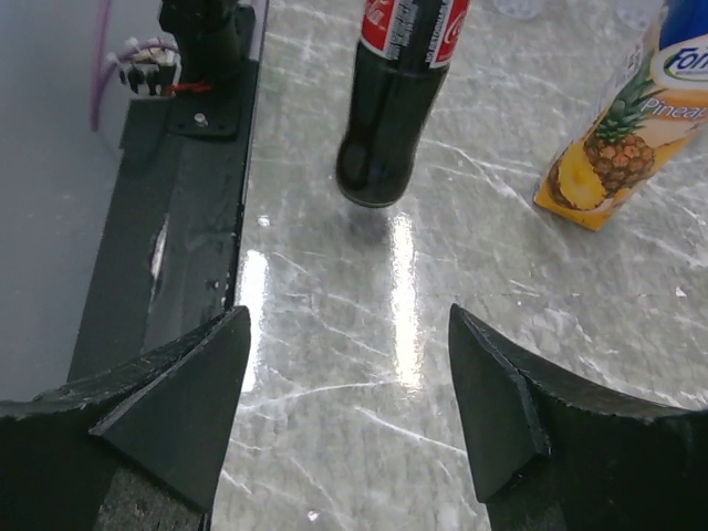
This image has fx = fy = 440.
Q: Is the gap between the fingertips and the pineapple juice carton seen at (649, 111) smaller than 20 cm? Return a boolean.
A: false
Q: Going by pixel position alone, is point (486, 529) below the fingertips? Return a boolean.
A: True.
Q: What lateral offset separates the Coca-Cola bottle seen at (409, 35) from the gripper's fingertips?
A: I'd say 3 cm to the right.
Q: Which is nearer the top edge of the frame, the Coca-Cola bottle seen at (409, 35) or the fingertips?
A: The Coca-Cola bottle seen at (409, 35) is nearer the top of the frame than the fingertips.
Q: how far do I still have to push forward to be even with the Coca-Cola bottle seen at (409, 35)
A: Estimated 19 cm.
